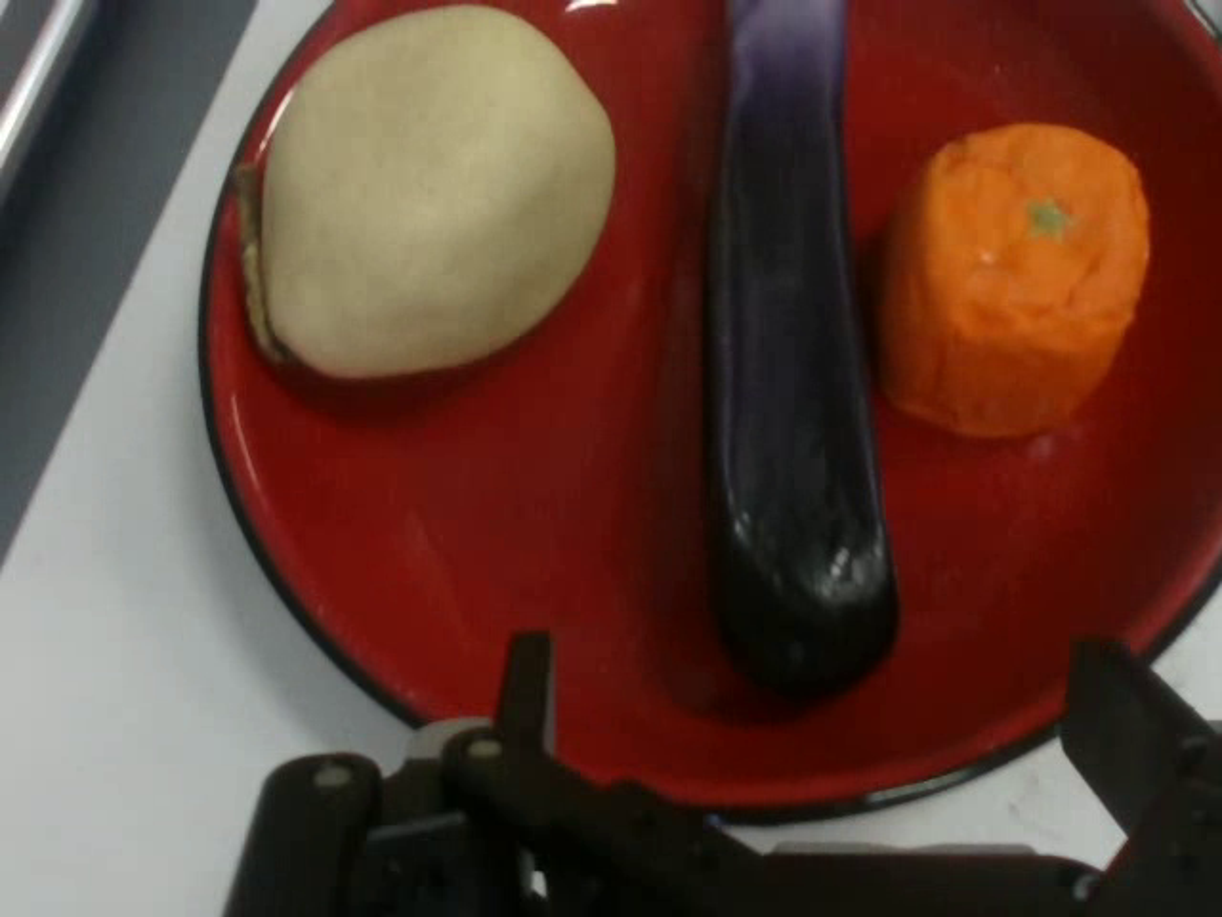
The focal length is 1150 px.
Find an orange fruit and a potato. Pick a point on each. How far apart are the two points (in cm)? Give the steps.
Orange fruit: pixel (1016, 277), depth ≈ 22.6 cm
Potato: pixel (434, 193), depth ≈ 23.8 cm
Offset in the image plane ≈ 11.7 cm
Depth offset = 23.8 - 22.6 = 1.2 cm
Distance = √(offset in the image plane² + depth offset²) = √(11.7² + 1.2²) = 11.8 cm
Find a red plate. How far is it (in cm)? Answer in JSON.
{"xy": [514, 497], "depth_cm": 28.1}
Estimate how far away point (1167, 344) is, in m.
0.264
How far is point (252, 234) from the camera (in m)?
0.258
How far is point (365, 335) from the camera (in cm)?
25.1
